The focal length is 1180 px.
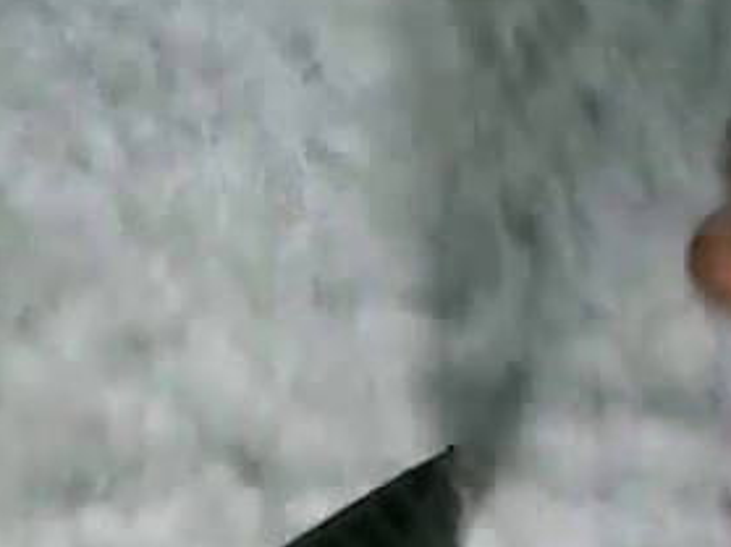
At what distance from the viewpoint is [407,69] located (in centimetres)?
10.1

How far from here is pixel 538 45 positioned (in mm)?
98

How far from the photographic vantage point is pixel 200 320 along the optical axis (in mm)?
117

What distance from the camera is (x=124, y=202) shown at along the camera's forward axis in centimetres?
11.3

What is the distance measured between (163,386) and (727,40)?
0.064m

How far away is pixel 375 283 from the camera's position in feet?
0.364

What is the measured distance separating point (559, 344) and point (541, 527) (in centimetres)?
2.2

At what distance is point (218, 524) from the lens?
0.128 metres

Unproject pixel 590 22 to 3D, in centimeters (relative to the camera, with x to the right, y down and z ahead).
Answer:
(1.8, -2.1, 9.6)

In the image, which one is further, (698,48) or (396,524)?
(396,524)

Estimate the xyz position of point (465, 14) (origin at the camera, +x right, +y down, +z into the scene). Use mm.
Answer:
(8, -21, 98)

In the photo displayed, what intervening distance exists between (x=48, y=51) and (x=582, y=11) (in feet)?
0.154

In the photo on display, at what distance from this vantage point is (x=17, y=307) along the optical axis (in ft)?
0.397

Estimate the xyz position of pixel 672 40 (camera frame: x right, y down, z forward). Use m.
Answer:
(0.025, -0.019, 0.095)

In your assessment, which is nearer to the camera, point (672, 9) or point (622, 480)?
point (672, 9)

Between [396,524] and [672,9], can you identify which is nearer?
[672,9]

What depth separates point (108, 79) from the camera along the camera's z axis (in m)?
0.108

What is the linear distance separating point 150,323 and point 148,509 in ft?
0.076

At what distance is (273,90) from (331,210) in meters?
0.012

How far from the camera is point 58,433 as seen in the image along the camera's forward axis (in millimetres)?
127

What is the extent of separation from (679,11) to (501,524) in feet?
0.181
